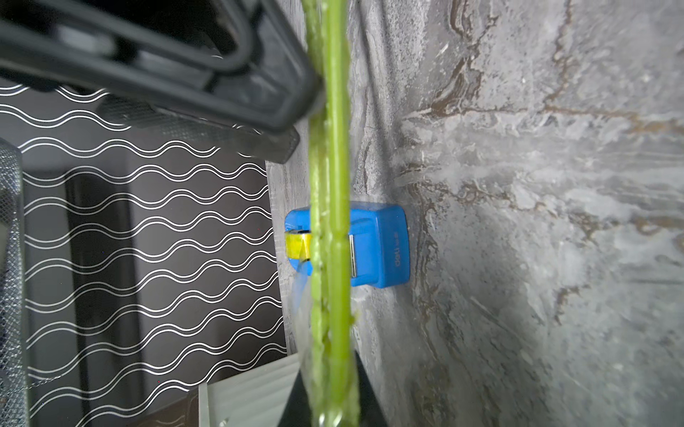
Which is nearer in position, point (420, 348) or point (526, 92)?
point (526, 92)

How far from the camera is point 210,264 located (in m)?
0.412

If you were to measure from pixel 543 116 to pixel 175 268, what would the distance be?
0.474 metres

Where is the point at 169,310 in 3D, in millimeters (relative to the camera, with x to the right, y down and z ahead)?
(-271, 164, 385)

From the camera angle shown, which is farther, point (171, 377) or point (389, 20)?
point (171, 377)

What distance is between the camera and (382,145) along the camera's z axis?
0.172 metres

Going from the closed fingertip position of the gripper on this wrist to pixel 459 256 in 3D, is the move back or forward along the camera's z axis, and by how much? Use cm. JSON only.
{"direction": "forward", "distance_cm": 3.7}

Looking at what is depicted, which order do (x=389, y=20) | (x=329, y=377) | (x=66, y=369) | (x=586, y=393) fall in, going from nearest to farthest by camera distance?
(x=329, y=377), (x=586, y=393), (x=389, y=20), (x=66, y=369)

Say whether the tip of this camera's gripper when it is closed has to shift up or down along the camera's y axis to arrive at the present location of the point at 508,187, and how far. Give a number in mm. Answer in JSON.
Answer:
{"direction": "up", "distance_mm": 57}

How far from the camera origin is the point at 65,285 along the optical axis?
0.331m

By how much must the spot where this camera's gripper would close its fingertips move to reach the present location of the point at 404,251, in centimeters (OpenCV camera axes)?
(4.4, -2.0, 6.3)

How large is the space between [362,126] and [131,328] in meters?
0.444

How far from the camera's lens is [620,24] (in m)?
0.075

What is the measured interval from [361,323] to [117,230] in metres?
0.386

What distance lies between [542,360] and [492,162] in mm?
84

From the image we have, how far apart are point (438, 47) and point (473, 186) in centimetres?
7.2

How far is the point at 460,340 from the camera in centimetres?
13.8

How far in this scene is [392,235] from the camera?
0.152 m

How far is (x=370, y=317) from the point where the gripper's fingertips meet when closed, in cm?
12.9

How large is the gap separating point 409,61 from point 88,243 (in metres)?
0.471

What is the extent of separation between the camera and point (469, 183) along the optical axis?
12.2 cm

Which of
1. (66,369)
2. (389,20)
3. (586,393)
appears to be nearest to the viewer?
(586,393)

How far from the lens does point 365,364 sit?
0.751 ft

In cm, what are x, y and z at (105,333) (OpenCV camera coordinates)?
(-33.9, 18.1, 35.0)

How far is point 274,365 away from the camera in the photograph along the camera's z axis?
0.885 ft

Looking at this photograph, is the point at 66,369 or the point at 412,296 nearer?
the point at 412,296

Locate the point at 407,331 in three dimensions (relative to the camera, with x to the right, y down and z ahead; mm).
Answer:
(51, 89, 175)
